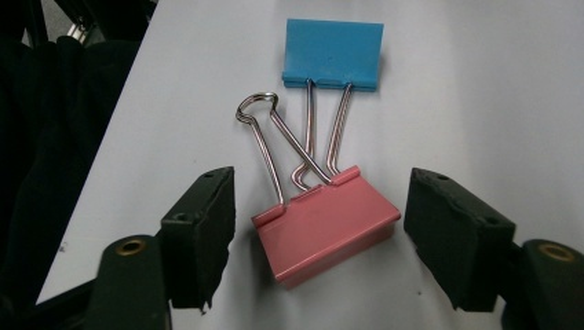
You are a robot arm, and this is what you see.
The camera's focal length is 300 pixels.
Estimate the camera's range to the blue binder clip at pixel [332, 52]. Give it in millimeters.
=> 128 millimeters.
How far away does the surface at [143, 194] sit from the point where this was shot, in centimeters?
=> 11.8 centimeters from the camera.
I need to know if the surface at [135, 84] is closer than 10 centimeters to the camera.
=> No
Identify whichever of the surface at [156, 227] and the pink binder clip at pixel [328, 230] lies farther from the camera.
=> The surface at [156, 227] is further away.
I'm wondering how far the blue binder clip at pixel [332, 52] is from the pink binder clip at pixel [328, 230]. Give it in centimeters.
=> It's about 7.8 centimeters.
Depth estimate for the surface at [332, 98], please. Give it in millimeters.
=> Roughly 134 millimeters.
